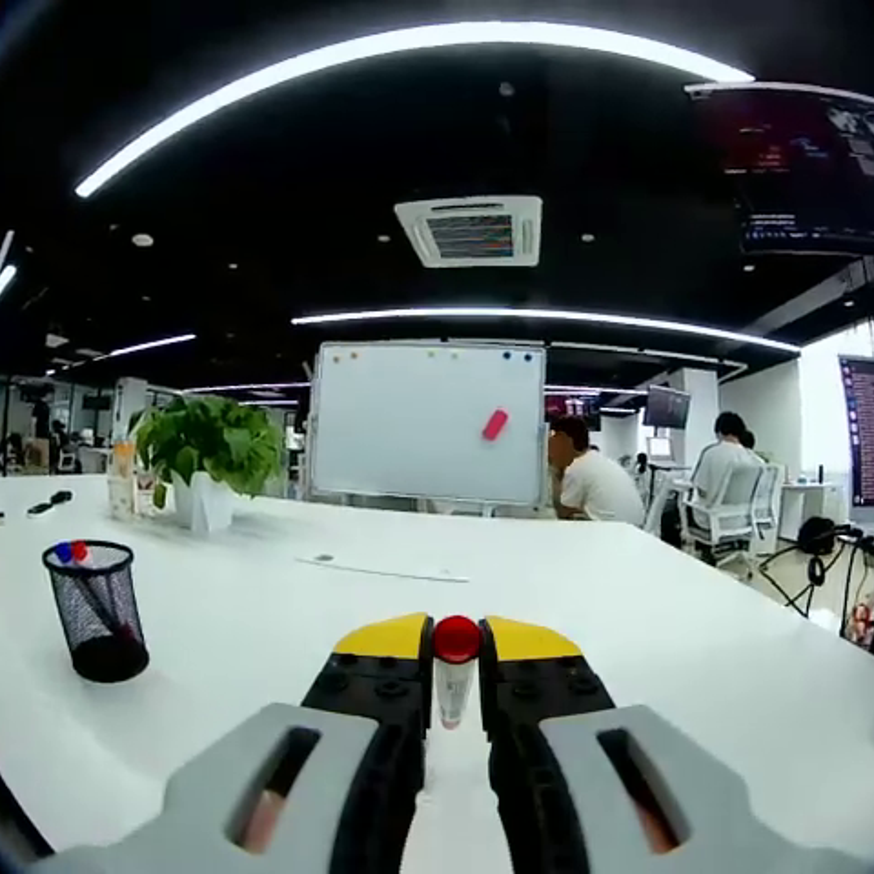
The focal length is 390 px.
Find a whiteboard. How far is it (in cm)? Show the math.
Location: (403, 410)
Endpoints: (314, 419), (543, 425)
Size in the image = √((543 - 314)² + (425 - 419)²) = 229 px
Actual size ≈ 89.4 cm
Depth = focal length · actual size / size in the image = 390 · 89.4 / 229 = 152.3 cm
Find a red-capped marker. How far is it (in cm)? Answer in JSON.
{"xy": [456, 636], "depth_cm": 10.2}
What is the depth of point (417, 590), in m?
0.505
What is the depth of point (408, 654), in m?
0.081
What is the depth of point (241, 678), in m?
0.241
